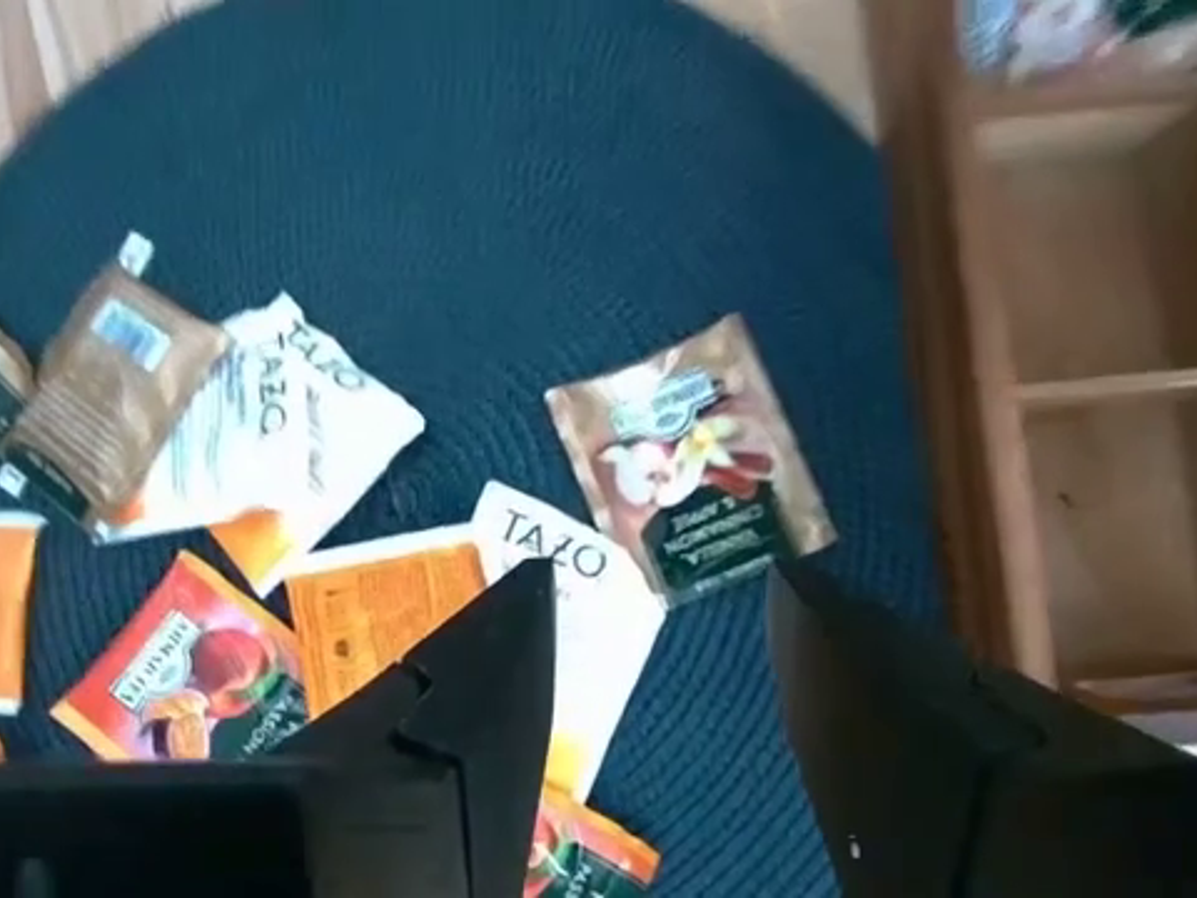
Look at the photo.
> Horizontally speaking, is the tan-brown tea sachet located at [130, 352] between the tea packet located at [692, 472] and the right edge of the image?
no
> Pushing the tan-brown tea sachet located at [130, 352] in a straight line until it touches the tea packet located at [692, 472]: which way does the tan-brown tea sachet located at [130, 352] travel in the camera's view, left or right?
right
